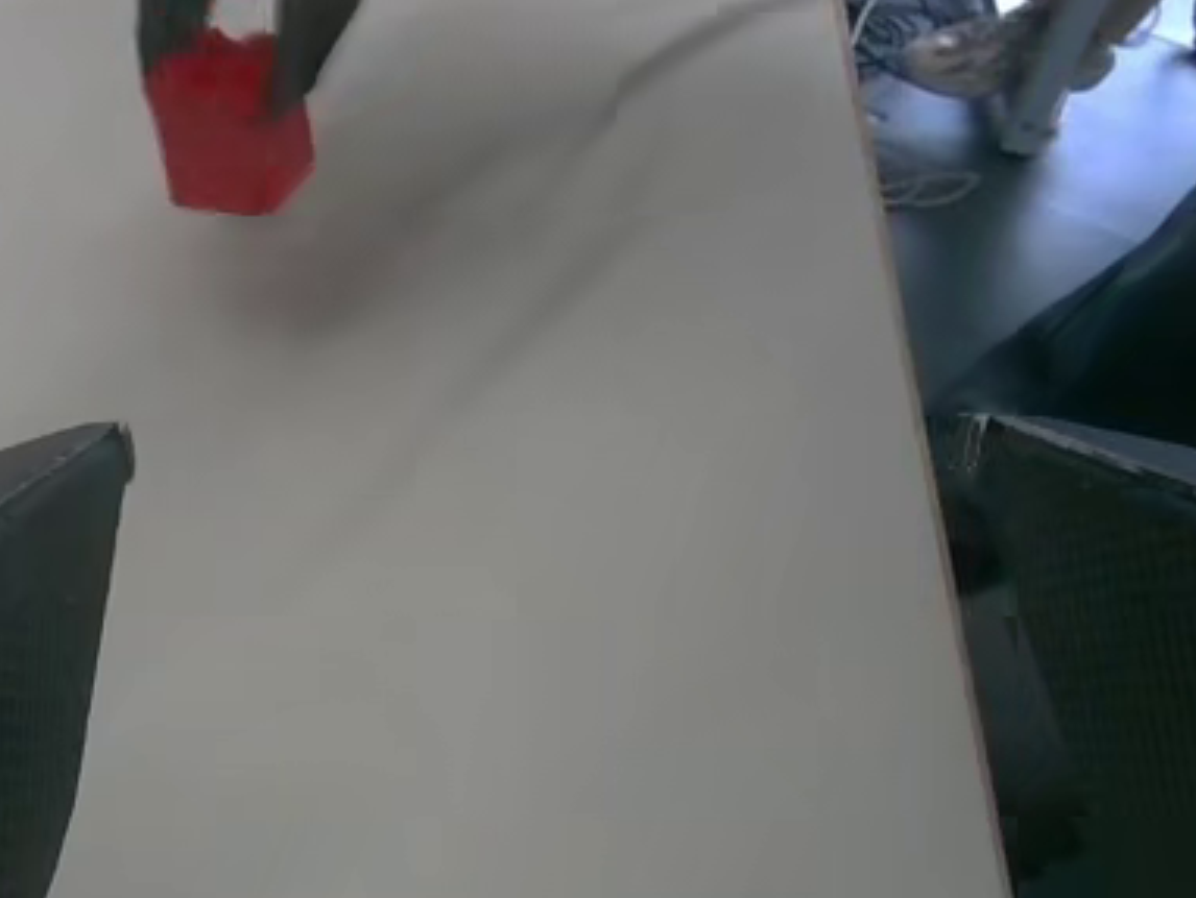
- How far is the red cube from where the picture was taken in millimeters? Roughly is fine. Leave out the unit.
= 329
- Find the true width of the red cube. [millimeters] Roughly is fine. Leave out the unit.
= 40
